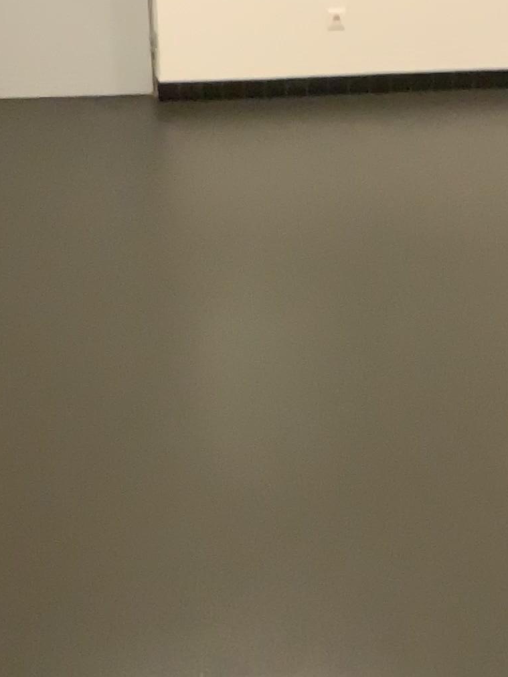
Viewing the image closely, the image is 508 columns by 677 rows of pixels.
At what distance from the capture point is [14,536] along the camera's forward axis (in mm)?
2179

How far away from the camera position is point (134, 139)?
428cm

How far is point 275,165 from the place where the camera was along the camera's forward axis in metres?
3.99

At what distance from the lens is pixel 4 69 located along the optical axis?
482cm

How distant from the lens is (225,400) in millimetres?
2595

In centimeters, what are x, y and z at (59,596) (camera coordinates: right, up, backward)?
(-36, -47, -203)

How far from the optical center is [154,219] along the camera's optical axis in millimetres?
3550

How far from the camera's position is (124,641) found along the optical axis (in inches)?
75.9

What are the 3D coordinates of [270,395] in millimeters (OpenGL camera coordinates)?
(40, -136, -2613)

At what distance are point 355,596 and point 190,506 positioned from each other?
0.42 m

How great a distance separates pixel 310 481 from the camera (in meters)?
2.32

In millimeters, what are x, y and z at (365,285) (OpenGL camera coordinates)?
(324, 155, -3117)

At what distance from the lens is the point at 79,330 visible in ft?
9.51
